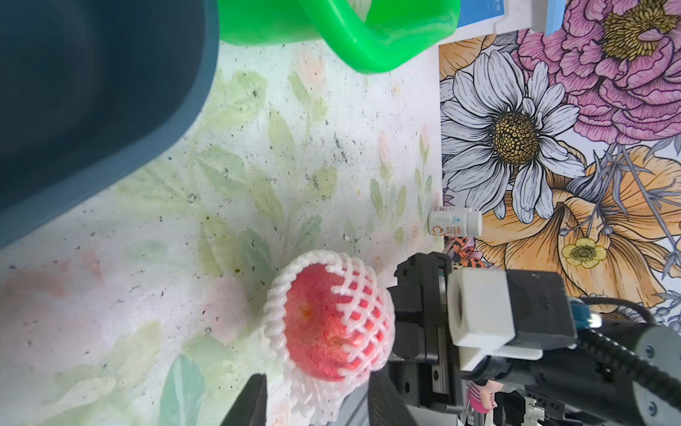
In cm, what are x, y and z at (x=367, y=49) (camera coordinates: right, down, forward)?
(1.0, -5.8, 11.5)

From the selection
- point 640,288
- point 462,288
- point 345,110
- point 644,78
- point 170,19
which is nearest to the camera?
point 170,19

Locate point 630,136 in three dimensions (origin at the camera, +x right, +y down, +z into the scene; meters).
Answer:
(0.506, -0.124, 0.559)

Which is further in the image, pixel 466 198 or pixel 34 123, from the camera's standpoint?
pixel 466 198

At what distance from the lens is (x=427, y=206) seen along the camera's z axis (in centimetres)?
54.3

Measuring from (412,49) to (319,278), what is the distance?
12.4cm

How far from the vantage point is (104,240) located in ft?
0.39

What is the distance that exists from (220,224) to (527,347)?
0.558ft

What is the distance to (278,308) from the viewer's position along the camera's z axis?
0.523 feet

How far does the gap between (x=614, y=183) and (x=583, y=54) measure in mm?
225

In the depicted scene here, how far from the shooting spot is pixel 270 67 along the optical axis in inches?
8.12

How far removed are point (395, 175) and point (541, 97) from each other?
40.7 centimetres

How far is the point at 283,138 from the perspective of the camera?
0.21 meters

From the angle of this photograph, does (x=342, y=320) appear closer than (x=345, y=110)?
Yes

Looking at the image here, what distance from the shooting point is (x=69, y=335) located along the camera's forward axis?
0.11m

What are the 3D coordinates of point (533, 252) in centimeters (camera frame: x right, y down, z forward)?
(41.2, 8.0, 66.2)

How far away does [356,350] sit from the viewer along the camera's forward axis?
0.15 metres

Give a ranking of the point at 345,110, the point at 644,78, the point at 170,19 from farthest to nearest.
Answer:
the point at 644,78 → the point at 345,110 → the point at 170,19

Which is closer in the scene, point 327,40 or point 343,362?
point 327,40

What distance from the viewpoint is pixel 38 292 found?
0.329ft

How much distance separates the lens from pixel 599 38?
1.831ft

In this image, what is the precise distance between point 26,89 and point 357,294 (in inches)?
6.11

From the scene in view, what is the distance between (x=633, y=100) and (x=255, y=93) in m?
0.67
